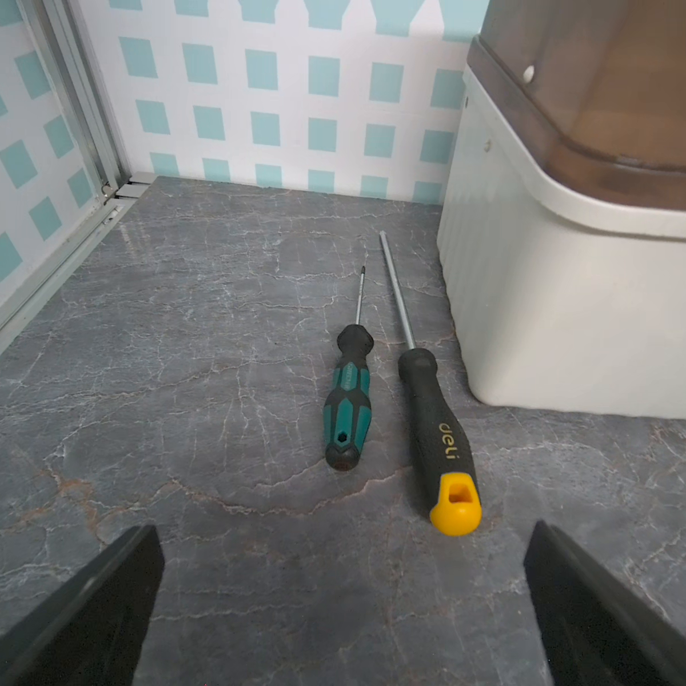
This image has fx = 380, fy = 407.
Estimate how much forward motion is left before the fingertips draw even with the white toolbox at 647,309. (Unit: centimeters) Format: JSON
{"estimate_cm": 8.8}
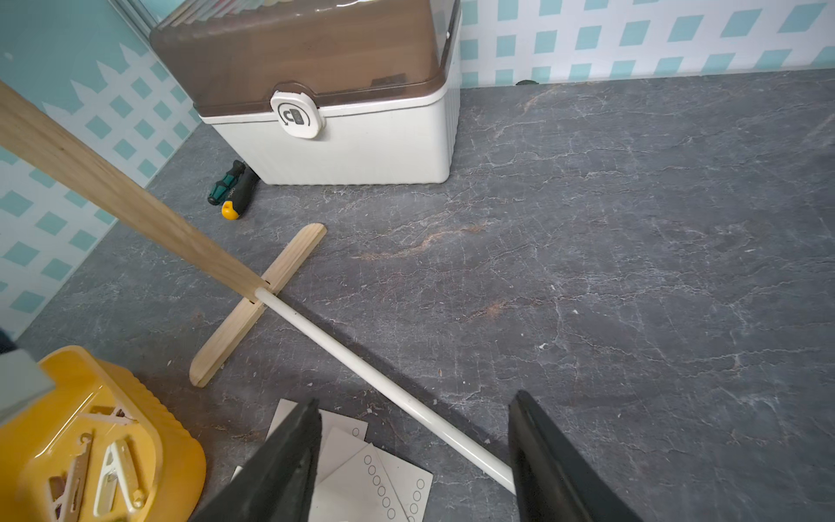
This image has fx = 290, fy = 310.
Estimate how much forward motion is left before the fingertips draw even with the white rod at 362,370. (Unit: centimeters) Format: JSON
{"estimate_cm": 14.2}
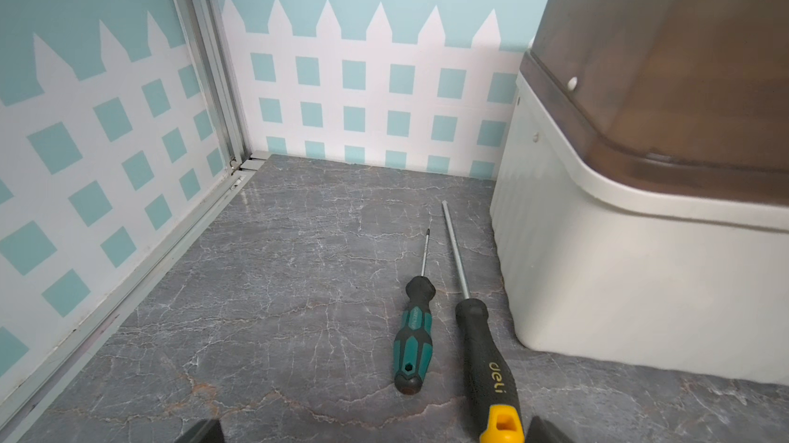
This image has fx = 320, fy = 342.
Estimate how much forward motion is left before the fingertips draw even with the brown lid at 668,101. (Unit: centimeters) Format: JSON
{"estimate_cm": 6.5}
